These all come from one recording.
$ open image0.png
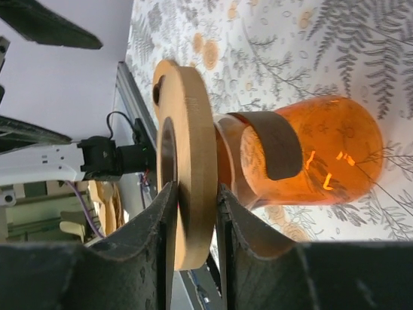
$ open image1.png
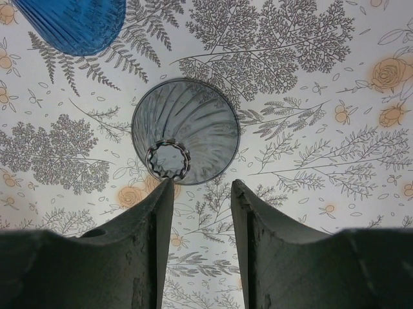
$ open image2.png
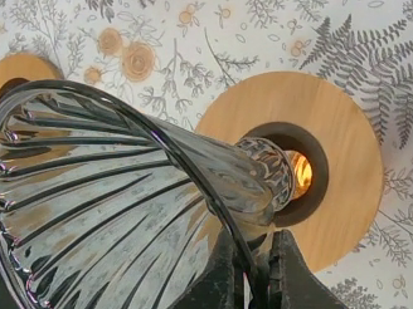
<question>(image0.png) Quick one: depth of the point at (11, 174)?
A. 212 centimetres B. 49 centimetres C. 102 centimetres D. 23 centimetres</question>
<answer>B</answer>
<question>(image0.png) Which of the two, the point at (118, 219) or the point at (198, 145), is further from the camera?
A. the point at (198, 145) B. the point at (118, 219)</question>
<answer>B</answer>
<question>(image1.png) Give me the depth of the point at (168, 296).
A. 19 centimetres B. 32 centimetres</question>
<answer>B</answer>
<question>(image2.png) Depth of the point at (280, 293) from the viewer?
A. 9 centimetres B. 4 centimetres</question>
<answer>A</answer>
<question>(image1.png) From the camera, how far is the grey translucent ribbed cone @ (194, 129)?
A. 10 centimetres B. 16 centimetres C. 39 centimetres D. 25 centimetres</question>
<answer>D</answer>
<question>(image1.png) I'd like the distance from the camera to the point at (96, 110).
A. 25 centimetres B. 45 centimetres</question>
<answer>A</answer>
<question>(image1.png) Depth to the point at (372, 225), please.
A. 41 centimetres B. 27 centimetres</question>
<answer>B</answer>
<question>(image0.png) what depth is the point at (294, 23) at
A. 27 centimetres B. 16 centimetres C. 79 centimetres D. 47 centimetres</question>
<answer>A</answer>
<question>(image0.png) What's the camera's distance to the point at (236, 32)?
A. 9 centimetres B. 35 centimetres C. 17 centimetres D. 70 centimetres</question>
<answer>B</answer>
